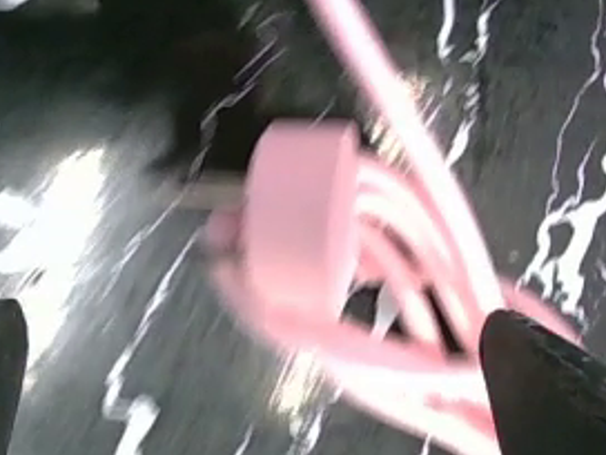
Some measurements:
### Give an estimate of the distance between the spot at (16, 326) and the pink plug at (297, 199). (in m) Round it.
0.05

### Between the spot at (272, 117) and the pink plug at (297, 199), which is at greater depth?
spot at (272, 117)

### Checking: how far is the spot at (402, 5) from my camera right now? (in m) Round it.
0.20

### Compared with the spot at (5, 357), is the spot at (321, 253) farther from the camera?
Yes

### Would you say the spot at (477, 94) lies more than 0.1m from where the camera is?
Yes

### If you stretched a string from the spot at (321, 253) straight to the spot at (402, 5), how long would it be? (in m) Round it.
0.07

